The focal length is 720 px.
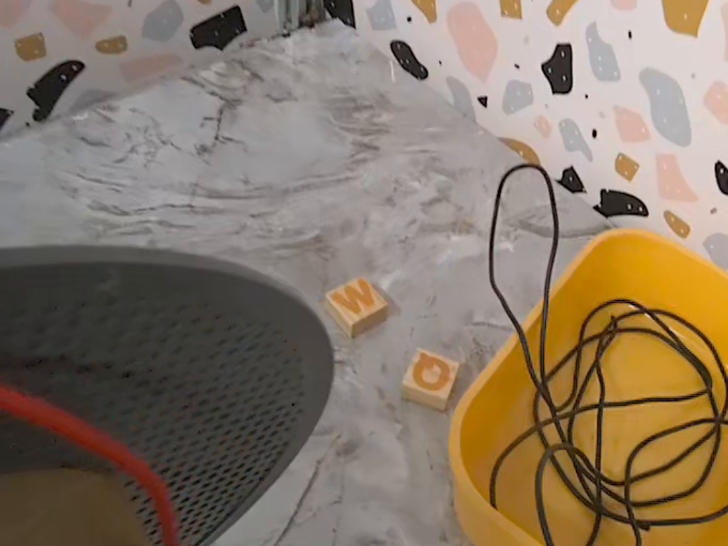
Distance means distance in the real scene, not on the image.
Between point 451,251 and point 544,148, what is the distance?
0.502 ft

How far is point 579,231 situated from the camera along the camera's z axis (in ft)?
1.88

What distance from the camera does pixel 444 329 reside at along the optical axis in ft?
1.64

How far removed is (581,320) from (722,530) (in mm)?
173

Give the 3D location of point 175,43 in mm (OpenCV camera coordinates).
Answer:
(-156, -192, 730)

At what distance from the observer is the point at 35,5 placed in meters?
0.64

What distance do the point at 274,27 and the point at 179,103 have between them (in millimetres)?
192

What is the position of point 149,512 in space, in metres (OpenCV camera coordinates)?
(-0.040, 0.045, 0.160)

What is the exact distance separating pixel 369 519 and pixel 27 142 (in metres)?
0.36

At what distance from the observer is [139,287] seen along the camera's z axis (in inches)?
5.20

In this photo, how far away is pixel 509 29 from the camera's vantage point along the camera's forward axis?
0.60m

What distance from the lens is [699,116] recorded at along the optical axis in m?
0.50

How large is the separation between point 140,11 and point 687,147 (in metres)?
0.47

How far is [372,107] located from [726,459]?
0.40 meters

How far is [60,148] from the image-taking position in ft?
1.95

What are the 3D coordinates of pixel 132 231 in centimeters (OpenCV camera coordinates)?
(-14.4, -2.4, 54.6)

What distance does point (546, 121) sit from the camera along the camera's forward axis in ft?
2.02

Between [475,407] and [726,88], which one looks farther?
[726,88]

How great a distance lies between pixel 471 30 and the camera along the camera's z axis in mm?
633
